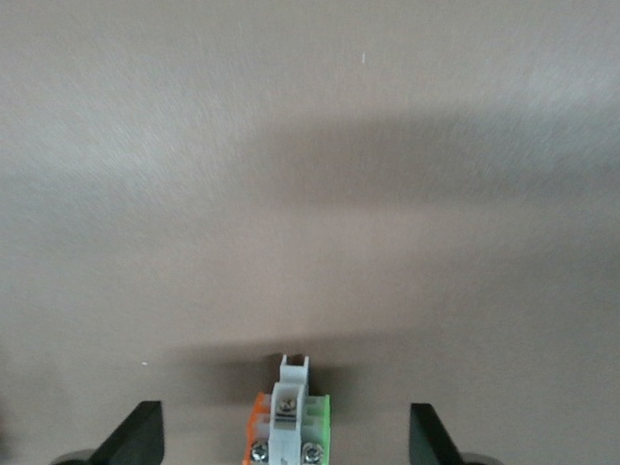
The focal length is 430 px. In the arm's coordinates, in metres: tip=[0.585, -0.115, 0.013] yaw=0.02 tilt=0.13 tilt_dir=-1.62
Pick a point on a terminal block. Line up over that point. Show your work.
Terminal block: at (285, 449)
Going straight down, the gripper lands at: (286, 427)
Offset right in the image ≈ 0.001 m
Offset up in the image ≈ 0.003 m
Image right, in the arm's axes = (cos(yaw), sin(yaw)) = (cos(0.02), sin(0.02)) = (1.000, 0.020)
Image up, in the arm's axes = (-sin(yaw), cos(yaw)) = (-0.020, 1.000)
Move = offset right × image right + offset up × image up = 0.001 × (1.000, 0.020) + 0.003 × (-0.020, 1.000) = (0.001, 0.003) m
Target = tip + move = (0.585, -0.115) + (0.001, 0.003) = (0.586, -0.112) m
Distance to move = √(0.001² + 0.003²) = 0.003 m
Lined up already (within 0.02 m)? 0.003 < 0.02, so yes
